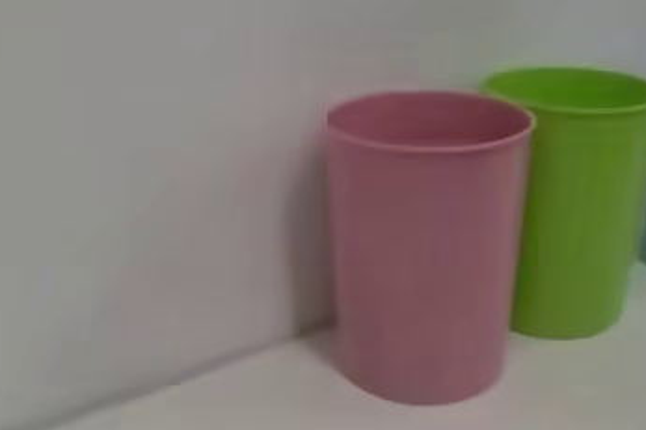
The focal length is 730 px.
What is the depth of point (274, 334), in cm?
68.3
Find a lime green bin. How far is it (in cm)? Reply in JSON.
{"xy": [592, 147], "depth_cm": 60.7}
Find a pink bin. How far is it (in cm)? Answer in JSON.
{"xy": [425, 218], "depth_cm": 52.8}
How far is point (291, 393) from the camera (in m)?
0.622
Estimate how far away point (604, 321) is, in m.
0.698
